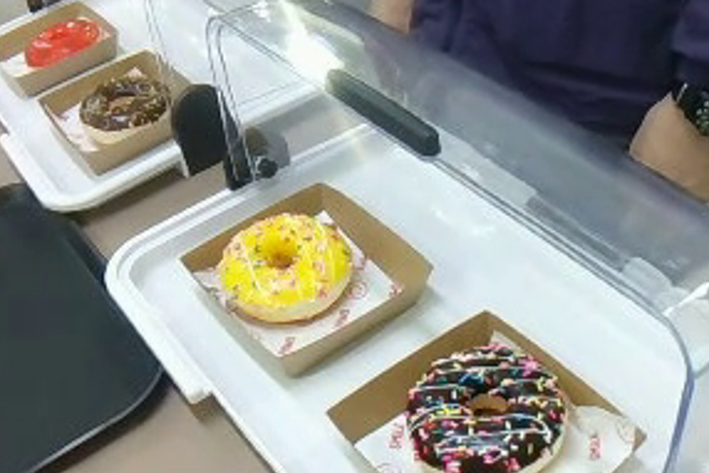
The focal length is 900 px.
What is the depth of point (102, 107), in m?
0.813
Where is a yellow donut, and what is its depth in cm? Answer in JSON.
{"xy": [286, 263], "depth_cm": 63.6}
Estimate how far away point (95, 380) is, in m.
0.609
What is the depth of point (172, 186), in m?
0.764
